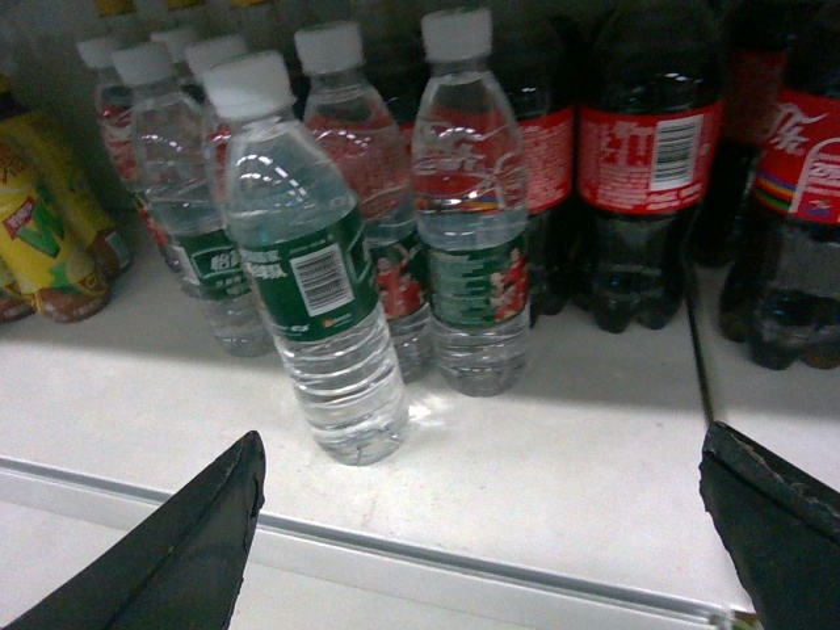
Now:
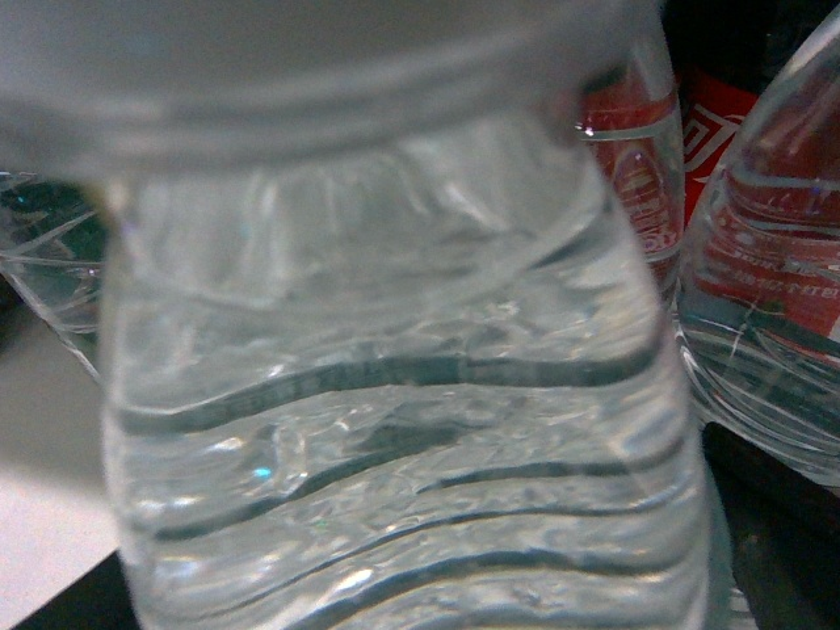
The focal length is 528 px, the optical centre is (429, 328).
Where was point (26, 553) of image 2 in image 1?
[140, 383]
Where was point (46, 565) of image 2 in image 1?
[151, 386]
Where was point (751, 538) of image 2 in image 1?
on the gripper
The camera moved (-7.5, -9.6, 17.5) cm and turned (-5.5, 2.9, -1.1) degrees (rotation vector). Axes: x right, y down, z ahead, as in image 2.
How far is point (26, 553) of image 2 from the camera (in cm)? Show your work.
Match in image 1: (140, 383)
Lens distortion: small
With the camera's turn undone = (140, 383) rotated by (5.5, -2.9, 1.1) degrees = (105, 327)
Disparity in y = 327 − 553 = -226 px
Pixels from centre = 327 − 328 = -1 px
Depth = (focal length × move down − pixels from centre × move ahead) ÷ disparity = (528 × (-9.6) − (-1) × 17.5) ÷ (-226) = (-5068.8 − (-17.5)) ÷ (-226) = -5051.3 ÷ (-226) = 22.4 cm
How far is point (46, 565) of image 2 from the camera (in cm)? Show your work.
Match in image 1: (151, 386)
Lens distortion: small
With the camera's turn undone = (151, 386) rotated by (5.5, -2.9, 1.1) degrees = (117, 330)
Disparity in y = 330 − 565 = -235 px
Pixels from centre = 330 − 328 = 2 px
Depth = (focal length × move down − pixels from centre × move ahead) ÷ disparity = (528 × (-9.6) − 2 × 17.5) ÷ (-235) = (-5068.8 − 35) ÷ (-235) = -5103.8 ÷ (-235) = 21.7 cm
